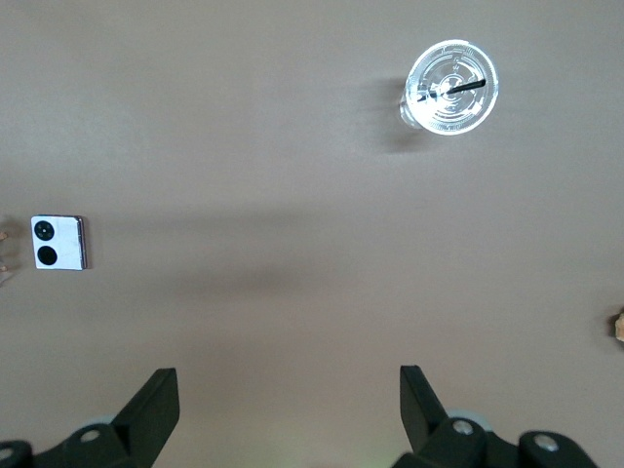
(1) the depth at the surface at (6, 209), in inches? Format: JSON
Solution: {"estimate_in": 23.3}
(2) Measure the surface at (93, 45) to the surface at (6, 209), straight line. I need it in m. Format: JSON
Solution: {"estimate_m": 0.293}
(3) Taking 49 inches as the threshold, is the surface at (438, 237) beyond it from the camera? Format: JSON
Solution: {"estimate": false}
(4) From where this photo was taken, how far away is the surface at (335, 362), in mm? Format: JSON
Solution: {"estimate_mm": 621}
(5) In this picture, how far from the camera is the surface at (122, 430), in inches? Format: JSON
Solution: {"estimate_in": 4.4}
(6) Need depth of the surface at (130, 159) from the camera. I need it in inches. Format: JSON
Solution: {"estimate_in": 22.4}
